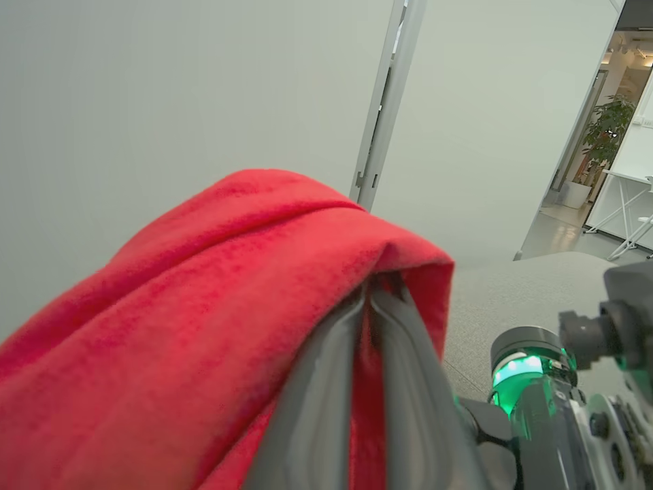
**Question:** Pick the farther one: the spot at (x=68, y=227) or the spot at (x=643, y=310).
**Answer:** The spot at (x=68, y=227).

**Question:** Pick the farther one: the spot at (x=96, y=39) or the spot at (x=369, y=44).
**Answer:** The spot at (x=369, y=44).

**Question:** Pick the farther one: the spot at (x=207, y=69) or the spot at (x=540, y=107).
**Answer:** The spot at (x=540, y=107).

**Question:** The spot at (x=382, y=19): more than 85 centimetres from the lens or not?
**Answer:** No.

**Question:** what's the real distance the spot at (x=68, y=227) to the spot at (x=382, y=19)
**Answer:** Roughly 67.6 centimetres.

**Question:** Between the spot at (x=207, y=69) and the spot at (x=369, y=44), how far is it?
**Answer:** Roughly 32.2 centimetres.

